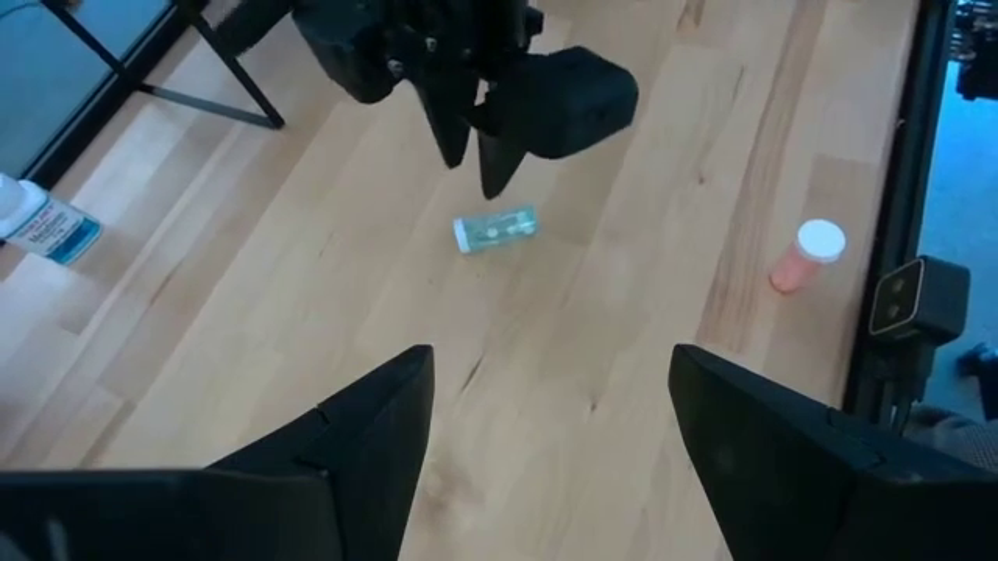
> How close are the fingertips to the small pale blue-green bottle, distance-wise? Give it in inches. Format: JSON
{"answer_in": 12.0}
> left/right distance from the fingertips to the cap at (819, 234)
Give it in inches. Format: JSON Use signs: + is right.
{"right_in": 7.2}
